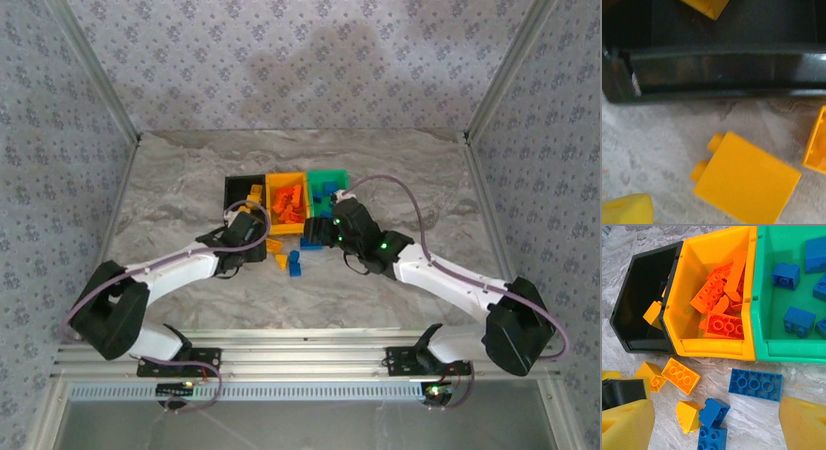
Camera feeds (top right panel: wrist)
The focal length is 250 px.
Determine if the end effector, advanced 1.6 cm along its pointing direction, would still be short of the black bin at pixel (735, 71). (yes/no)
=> Yes
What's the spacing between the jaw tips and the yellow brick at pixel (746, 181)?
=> I estimate 0.6 in.
